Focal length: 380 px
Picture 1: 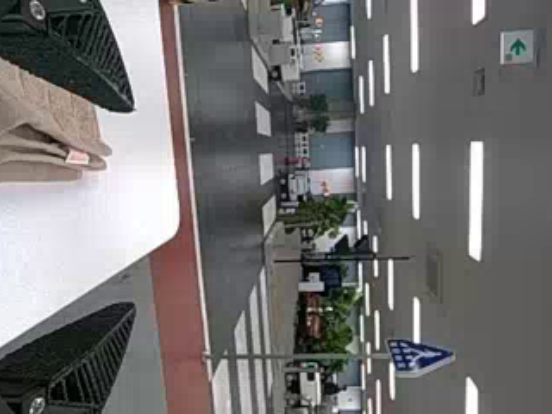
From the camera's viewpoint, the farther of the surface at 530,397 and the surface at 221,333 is the surface at 221,333.
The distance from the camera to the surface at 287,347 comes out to 8.90 meters.
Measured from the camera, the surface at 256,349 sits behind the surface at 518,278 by 2.30 meters.
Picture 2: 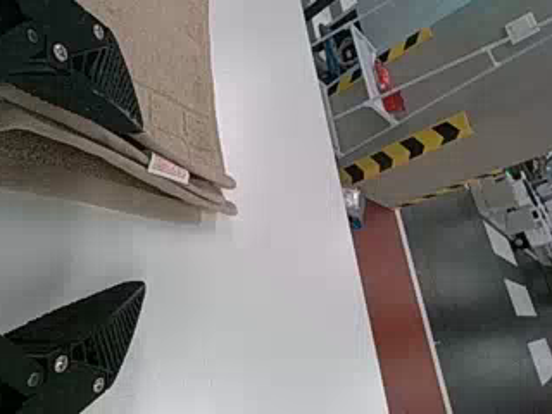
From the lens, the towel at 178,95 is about 0.29 meters away.
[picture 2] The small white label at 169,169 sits 0.24 meters from the camera.
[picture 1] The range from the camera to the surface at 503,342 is 3.49 meters.
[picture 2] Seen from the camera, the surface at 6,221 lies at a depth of 0.19 meters.
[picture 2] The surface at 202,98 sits 0.30 meters from the camera.
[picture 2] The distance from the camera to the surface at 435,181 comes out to 2.48 meters.
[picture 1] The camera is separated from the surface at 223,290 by 3.98 meters.
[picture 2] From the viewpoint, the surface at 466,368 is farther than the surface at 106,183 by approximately 2.86 meters.
